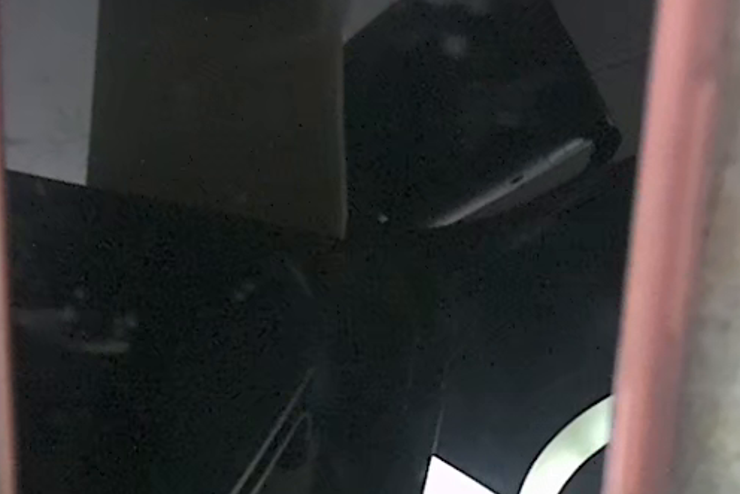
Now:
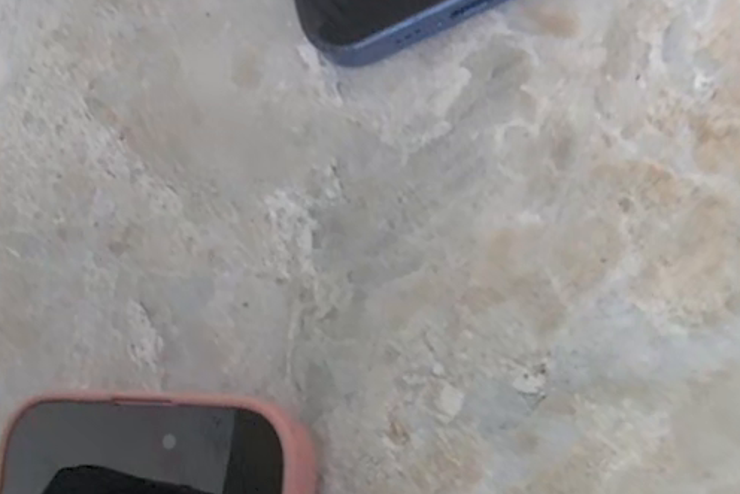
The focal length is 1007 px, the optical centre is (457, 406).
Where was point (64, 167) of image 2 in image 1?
out of view
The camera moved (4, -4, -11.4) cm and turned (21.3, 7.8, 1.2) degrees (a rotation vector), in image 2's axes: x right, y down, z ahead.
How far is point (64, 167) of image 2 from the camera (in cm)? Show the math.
Match in image 1: out of view, so can't triangulate
Estimated depth ≈ 23.7 cm
